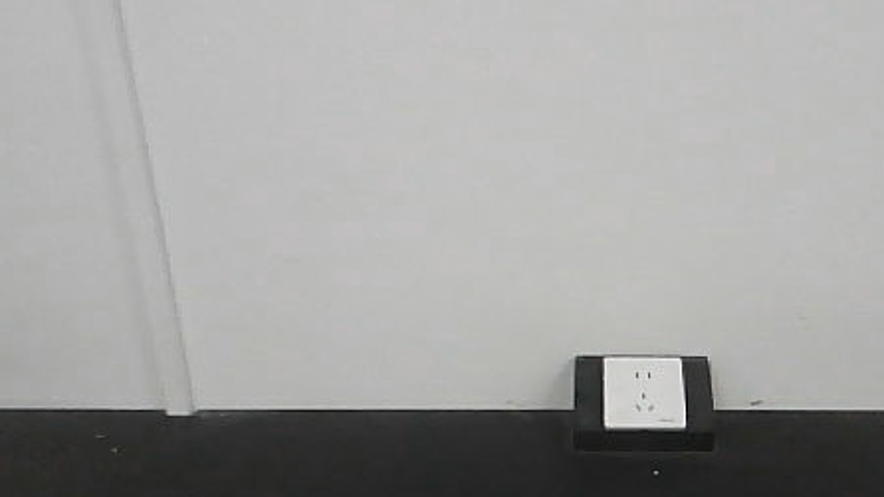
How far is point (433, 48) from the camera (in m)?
0.932
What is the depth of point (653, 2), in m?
0.915
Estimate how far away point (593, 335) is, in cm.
106.0
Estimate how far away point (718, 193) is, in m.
0.990
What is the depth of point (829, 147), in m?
0.973
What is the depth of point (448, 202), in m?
0.997
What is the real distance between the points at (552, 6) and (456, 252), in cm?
26.1
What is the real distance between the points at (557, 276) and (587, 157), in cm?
12.9
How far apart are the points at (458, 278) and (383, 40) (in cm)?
24.7
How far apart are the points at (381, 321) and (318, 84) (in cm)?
25.1
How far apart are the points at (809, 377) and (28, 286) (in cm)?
84.1
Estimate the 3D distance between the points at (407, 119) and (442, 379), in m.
0.285
